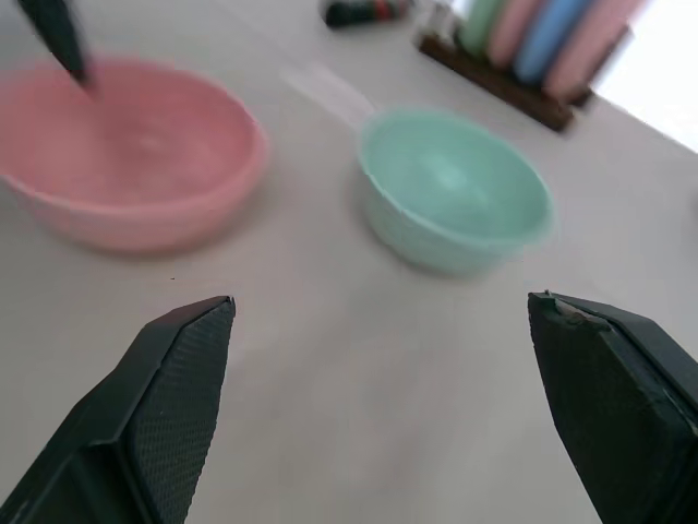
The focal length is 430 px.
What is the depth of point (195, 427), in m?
0.077
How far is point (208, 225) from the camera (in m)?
0.232
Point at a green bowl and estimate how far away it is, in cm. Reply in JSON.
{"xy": [452, 201], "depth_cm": 33.5}
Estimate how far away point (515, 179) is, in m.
0.311
